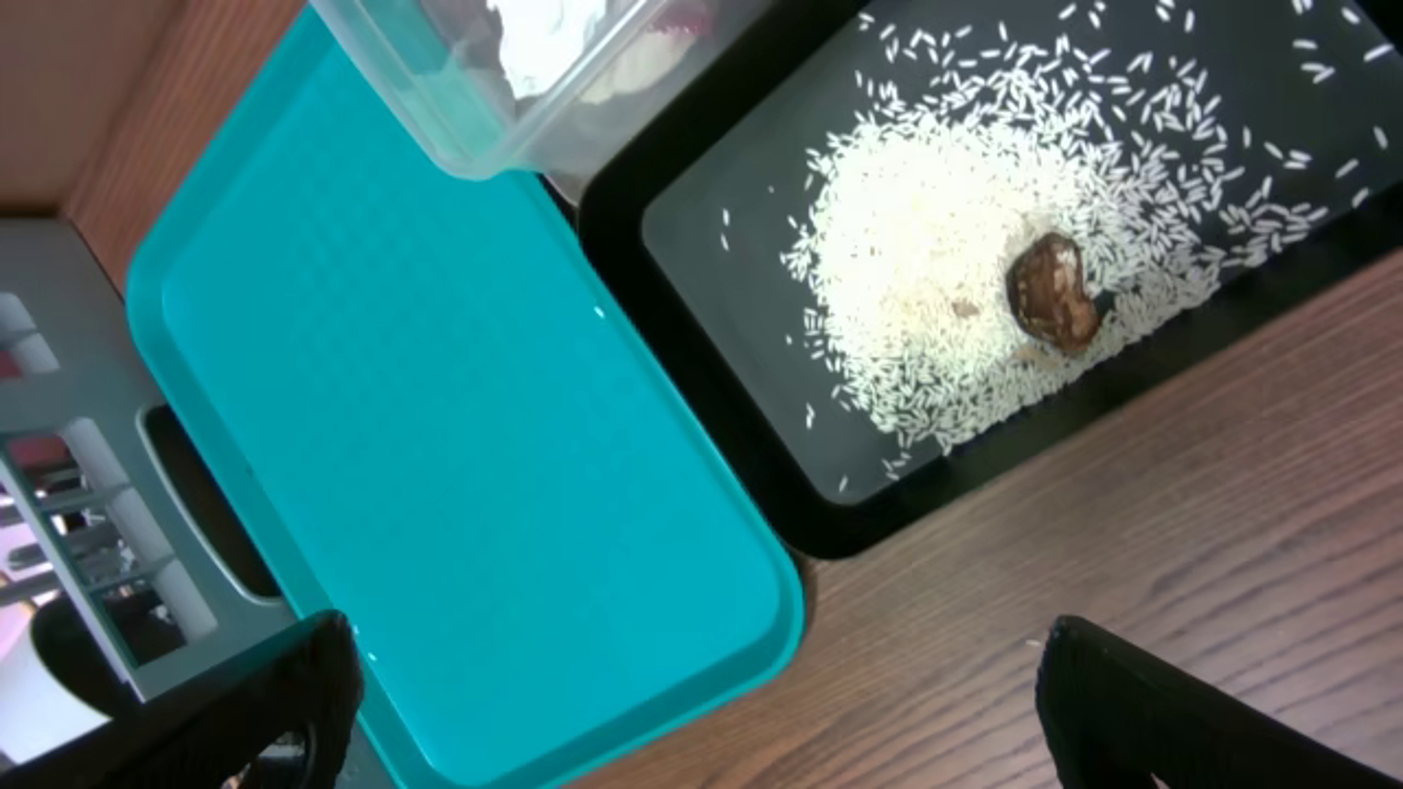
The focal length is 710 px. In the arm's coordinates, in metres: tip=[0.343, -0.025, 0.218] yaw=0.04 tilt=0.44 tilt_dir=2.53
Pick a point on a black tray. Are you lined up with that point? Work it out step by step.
Black tray: at (829, 527)
Where the gripper would land: (882, 393)
Error right in the image ≈ -0.019 m
Error up in the image ≈ -0.059 m
Image right, in the arm's axes = (cos(yaw), sin(yaw)) = (cos(0.04), sin(0.04)) = (0.999, 0.040)
Image up, in the arm's axes = (-sin(yaw), cos(yaw)) = (-0.040, 0.999)
Move = error right × image right + error up × image up = -0.019 × (0.999, 0.040) + (-0.059) × (-0.040, 0.999) = (-0.017, -0.060) m
Goal = tip + move = (0.343, -0.025) + (-0.017, -0.060) = (0.326, -0.085) m
Distance to move = √((-0.017)² + (-0.060)²) = 0.062 m
Lined up (within 0.02 m)? 0.062 ≥ 0.02, so no
